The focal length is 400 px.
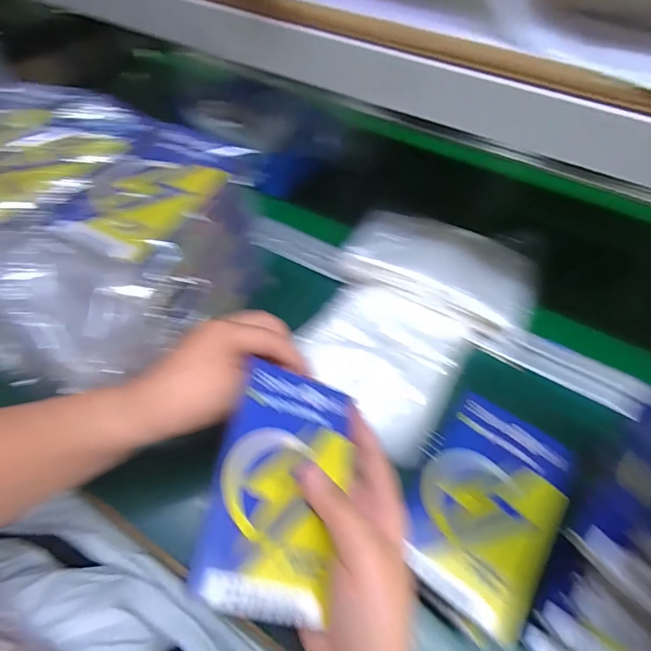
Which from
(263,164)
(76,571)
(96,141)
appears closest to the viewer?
(96,141)

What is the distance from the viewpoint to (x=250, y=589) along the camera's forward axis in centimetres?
20.0

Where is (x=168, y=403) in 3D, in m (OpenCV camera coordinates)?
(-0.101, 0.050, 0.258)

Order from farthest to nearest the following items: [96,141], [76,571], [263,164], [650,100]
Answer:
[263,164], [76,571], [96,141], [650,100]

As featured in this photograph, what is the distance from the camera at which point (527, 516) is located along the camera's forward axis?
0.846 feet

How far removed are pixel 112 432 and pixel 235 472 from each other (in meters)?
0.091

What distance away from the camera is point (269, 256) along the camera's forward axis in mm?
443

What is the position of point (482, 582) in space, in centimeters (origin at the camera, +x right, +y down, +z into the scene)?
(9.3, 15.2, 23.8)

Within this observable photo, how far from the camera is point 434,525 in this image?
0.260 meters

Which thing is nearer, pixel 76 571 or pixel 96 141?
pixel 96 141

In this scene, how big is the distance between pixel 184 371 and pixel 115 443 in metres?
0.063

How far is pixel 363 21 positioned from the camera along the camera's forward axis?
0.282 m

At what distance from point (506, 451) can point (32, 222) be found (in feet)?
1.171

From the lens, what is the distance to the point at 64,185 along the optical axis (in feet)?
0.896

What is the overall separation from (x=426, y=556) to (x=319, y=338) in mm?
194

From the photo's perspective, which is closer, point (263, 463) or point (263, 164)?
point (263, 463)

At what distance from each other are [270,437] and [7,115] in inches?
13.47

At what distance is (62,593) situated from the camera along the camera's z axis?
12.16 inches

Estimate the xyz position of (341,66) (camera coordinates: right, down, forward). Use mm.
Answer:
(13, -203, 314)

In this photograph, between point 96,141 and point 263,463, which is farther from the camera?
point 96,141

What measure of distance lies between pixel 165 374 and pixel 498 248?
13.92 inches

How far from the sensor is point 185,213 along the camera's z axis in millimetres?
273

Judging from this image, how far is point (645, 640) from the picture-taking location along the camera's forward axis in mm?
224
